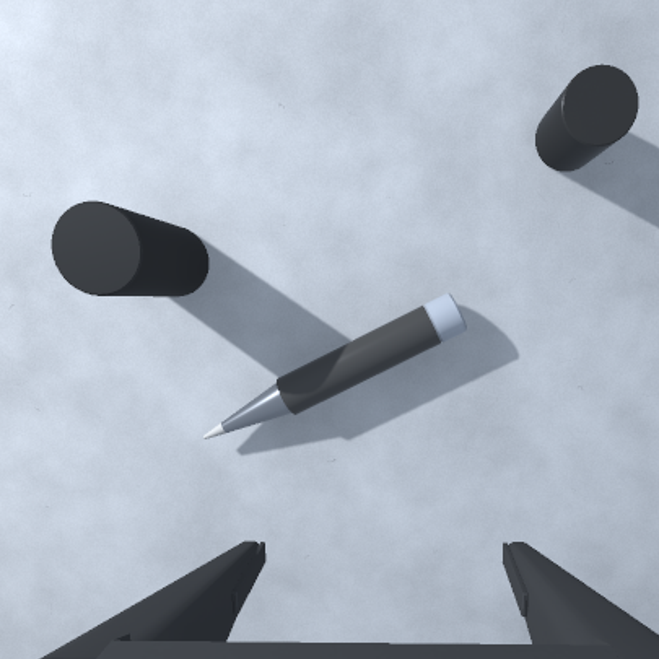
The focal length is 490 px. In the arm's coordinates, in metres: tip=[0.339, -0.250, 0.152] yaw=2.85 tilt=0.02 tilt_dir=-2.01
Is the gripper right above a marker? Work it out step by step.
Marker: at (352, 363)
Spot straight below the gripper: (392, 450)
Error right in the image ≈ -0.017 m
Error up in the image ≈ 0.045 m
Image right, in the arm's axes = (cos(yaw), sin(yaw)) = (cos(2.85), sin(2.85)) = (-0.958, 0.287)
Image up, in the arm's axes = (-sin(yaw), cos(yaw)) = (-0.287, -0.958)
Move = error right * image right + error up * image up = -0.017 * (-0.958, 0.287) + 0.045 * (-0.287, -0.958) = (0.003, -0.048) m
Goal = tip + move = (0.339, -0.250) + (0.003, -0.048) = (0.342, -0.298) m
Length of the move = sqrt(0.003^2 + (-0.048)^2) = 0.048 m
Lined up (within 0.02 m)? 0.048 >= 0.02, so no
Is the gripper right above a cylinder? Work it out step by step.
Cylinder: at (126, 253)
Spot straight below the gripper: (392, 450)
Error right in the image ≈ -0.088 m
Error up in the image ≈ 0.088 m
Image right, in the arm's axes = (cos(yaw), sin(yaw)) = (cos(2.85), sin(2.85)) = (-0.958, 0.287)
Image up, in the arm's axes = (-sin(yaw), cos(yaw)) = (-0.287, -0.958)
Move = error right * image right + error up * image up = -0.088 * (-0.958, 0.287) + 0.088 * (-0.287, -0.958) = (0.059, -0.110) m
Goal = tip + move = (0.339, -0.250) + (0.059, -0.110) = (0.398, -0.360) m
Length of the move = sqrt(0.059^2 + (-0.110)^2) = 0.125 m
Lined up (within 0.02 m)? 0.125 >= 0.02, so no
